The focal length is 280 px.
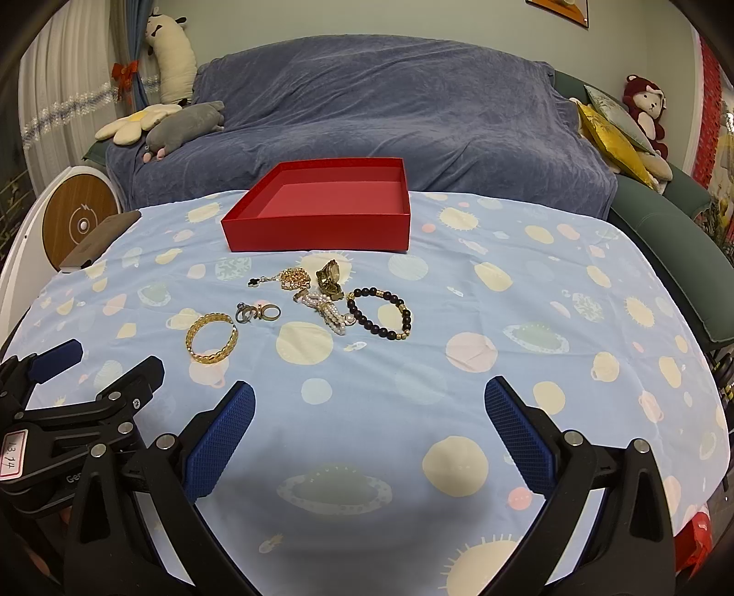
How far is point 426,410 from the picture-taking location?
19.9 centimetres

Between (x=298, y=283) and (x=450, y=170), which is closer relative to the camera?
(x=298, y=283)

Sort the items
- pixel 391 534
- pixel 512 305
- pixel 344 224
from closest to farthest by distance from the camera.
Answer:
pixel 391 534, pixel 512 305, pixel 344 224

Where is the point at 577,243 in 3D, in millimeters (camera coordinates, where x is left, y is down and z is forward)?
(-352, -91, 372)

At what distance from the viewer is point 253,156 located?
33.27 inches

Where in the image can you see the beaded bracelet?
(379, 312)

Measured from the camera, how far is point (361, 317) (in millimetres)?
263

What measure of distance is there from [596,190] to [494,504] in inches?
45.51

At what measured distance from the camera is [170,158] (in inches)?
34.19

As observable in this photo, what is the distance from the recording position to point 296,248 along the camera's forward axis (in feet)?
1.126

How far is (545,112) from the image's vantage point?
949 mm

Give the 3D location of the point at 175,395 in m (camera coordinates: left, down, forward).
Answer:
(0.170, 0.086, 0.198)

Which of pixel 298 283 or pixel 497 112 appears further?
pixel 497 112

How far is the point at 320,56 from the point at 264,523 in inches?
63.11

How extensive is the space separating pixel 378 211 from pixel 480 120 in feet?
3.116

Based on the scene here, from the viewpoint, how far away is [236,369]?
222mm

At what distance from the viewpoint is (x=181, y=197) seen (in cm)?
90.6

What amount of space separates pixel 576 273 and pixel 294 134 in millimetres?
971
